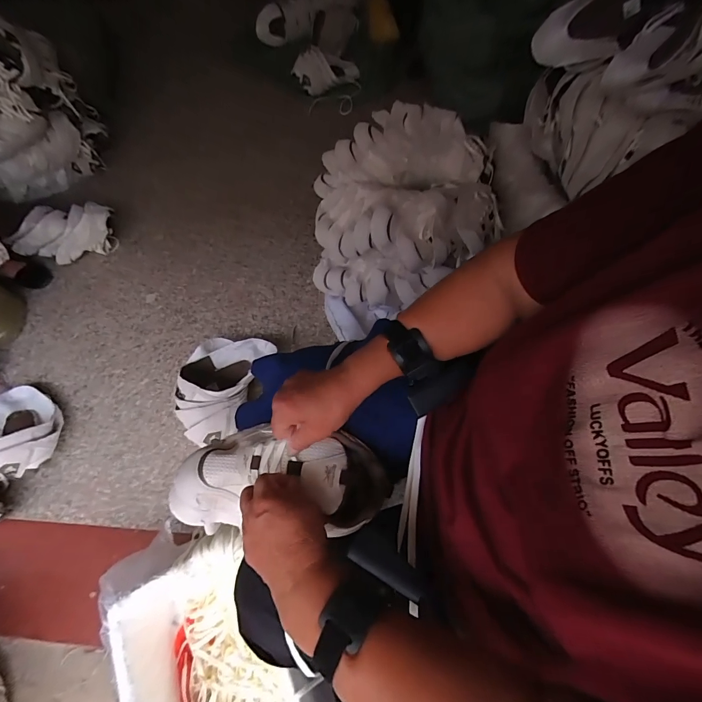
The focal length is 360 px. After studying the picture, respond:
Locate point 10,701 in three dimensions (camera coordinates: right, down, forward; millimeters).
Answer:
(-669, 689, 706)

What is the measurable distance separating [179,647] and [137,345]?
29.00 inches

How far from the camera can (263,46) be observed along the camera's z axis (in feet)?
5.56

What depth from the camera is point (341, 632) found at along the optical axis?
26.4 centimetres

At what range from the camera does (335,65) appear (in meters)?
1.37

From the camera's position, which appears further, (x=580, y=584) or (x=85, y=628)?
(x=85, y=628)

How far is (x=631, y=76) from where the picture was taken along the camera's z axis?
0.63 meters

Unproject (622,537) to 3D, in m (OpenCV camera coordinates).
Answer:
(0.146, 0.100, 0.193)

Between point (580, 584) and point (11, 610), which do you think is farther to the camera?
point (11, 610)

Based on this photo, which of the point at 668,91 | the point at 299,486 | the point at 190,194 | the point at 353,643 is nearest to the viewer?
the point at 353,643

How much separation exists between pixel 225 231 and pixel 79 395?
66.2cm

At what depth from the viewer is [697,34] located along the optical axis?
550mm

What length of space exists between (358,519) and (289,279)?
81.3cm

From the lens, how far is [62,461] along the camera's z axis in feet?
2.95

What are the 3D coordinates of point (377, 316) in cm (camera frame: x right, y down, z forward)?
(7.4, -9.5, 98.7)

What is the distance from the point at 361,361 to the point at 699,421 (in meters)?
0.25

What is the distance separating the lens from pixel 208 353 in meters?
0.91

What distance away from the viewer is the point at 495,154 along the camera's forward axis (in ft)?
2.79

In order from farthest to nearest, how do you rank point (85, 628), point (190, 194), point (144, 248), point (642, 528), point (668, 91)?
point (190, 194) → point (144, 248) → point (85, 628) → point (668, 91) → point (642, 528)

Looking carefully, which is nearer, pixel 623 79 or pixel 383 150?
pixel 623 79

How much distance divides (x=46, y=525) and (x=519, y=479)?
1.05m

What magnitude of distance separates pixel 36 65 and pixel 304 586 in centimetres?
173.7

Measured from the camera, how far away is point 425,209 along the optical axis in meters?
0.77
